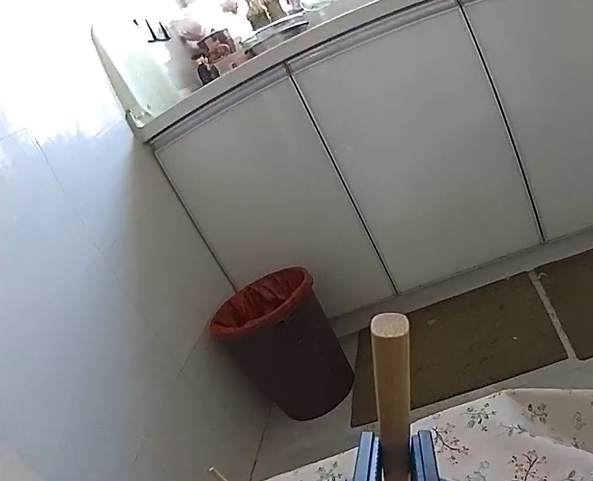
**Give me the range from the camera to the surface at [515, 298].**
44.2 inches.

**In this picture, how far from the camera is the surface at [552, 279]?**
43.4 inches.

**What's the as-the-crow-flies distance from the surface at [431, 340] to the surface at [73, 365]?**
32.3 inches.

